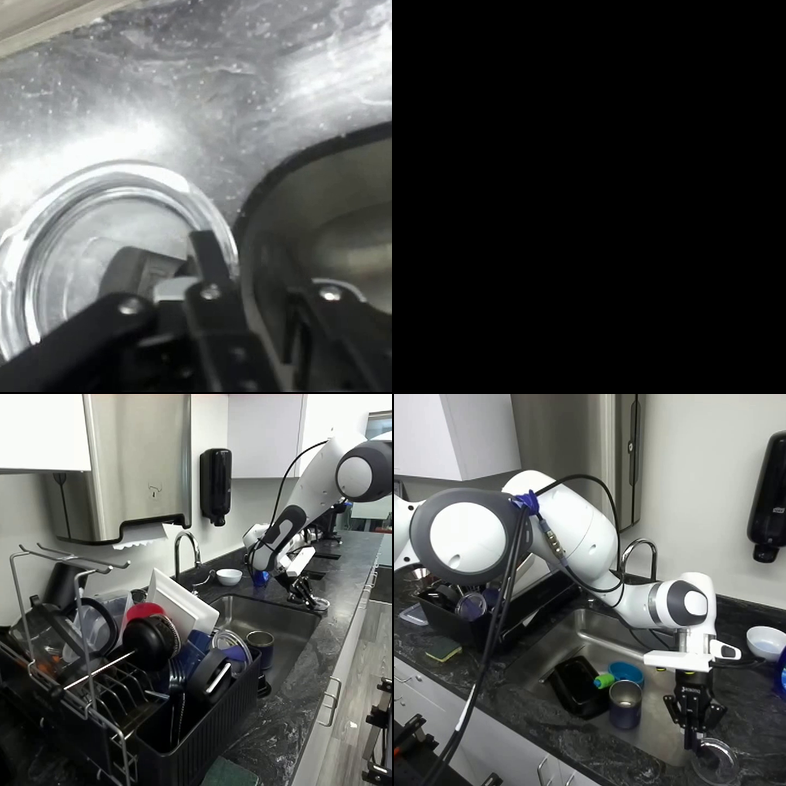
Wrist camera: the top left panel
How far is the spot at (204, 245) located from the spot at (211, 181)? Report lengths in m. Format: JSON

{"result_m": 0.048}

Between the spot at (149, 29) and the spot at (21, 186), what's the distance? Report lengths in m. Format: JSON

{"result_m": 0.083}

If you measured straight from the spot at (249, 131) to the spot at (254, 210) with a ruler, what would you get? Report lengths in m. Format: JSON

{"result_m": 0.028}

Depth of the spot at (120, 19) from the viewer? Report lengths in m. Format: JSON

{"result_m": 0.236}

